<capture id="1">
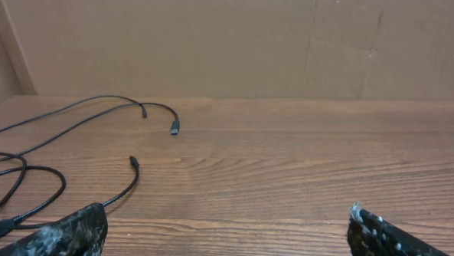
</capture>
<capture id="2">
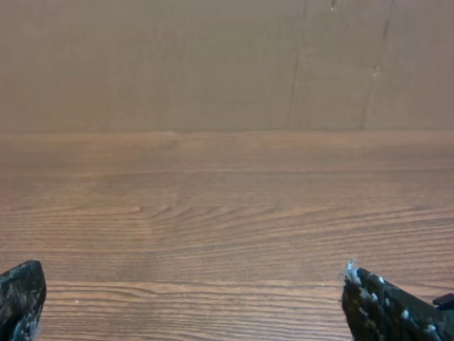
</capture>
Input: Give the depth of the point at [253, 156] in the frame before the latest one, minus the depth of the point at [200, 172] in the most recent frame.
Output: -2.7 in
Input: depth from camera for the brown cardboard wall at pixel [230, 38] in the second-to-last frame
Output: 21.8 in
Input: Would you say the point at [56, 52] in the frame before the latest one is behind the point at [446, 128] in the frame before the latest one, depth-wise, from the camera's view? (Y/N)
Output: Y
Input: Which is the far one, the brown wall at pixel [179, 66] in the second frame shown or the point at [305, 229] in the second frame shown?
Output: The brown wall at pixel [179, 66] in the second frame shown
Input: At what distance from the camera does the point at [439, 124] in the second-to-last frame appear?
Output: 19.7 in
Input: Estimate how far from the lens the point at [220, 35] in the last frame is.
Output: 21.3 in
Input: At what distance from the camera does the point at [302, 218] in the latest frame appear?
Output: 15.4 in
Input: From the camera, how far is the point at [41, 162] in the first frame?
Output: 15.6 in
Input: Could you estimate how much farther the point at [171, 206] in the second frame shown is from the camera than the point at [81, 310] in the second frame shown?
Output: 5.4 in
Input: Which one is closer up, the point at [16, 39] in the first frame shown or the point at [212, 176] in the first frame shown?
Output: The point at [212, 176] in the first frame shown
